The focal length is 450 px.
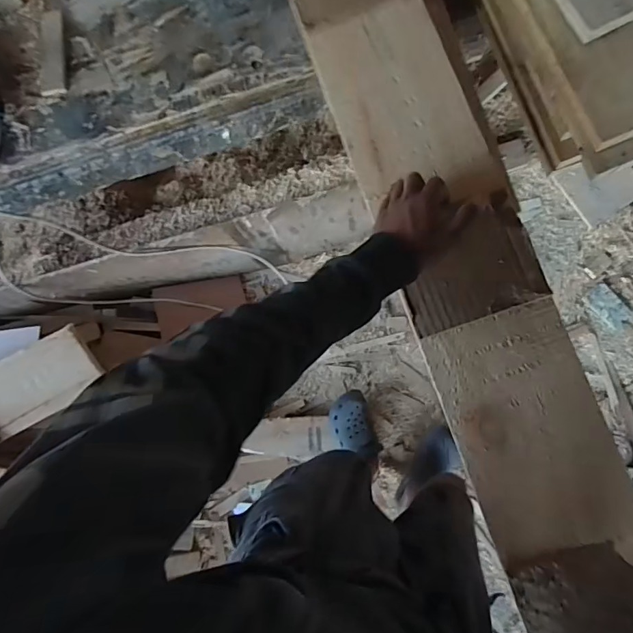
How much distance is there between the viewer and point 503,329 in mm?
526

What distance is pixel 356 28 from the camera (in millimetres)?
649

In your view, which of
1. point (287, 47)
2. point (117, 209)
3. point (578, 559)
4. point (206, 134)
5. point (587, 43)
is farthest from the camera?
point (117, 209)

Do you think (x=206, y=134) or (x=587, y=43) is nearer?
(x=587, y=43)

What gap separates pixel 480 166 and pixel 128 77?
26.64 inches

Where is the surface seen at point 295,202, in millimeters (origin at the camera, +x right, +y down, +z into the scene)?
(-44, -282, 1160)

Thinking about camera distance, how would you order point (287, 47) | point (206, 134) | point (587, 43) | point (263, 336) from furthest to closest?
point (206, 134), point (287, 47), point (587, 43), point (263, 336)

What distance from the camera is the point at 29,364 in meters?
1.21

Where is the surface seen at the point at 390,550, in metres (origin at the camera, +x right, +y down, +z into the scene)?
(0.105, 0.320, 0.599)

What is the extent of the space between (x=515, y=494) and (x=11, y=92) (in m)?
1.08

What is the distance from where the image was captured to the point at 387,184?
1.947 feet

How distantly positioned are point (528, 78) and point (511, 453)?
558 millimetres

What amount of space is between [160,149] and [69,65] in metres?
0.21

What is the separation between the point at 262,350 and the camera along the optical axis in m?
0.39

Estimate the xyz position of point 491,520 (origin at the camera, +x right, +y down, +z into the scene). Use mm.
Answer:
(204, 236, 495)

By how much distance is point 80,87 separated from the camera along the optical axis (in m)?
0.89

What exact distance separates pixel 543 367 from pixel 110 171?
0.86 m

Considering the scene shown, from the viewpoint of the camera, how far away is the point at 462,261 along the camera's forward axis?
53.7 centimetres

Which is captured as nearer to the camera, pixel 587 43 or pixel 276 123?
pixel 587 43

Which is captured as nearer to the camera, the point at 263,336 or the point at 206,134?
the point at 263,336

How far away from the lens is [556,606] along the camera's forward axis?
455mm

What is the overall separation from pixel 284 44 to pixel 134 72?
281 mm

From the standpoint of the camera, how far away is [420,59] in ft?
2.03
